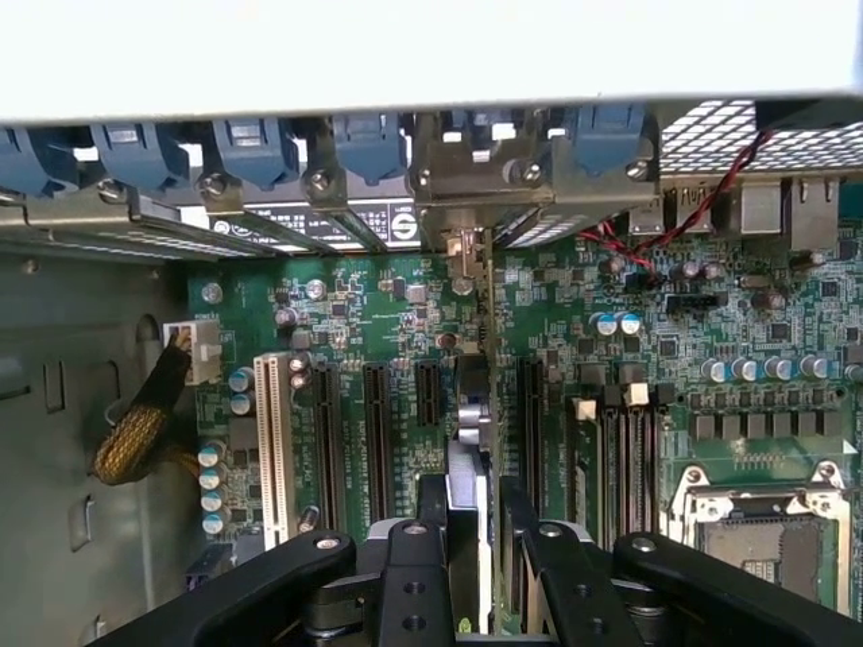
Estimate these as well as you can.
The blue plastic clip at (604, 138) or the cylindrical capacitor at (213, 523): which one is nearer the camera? the blue plastic clip
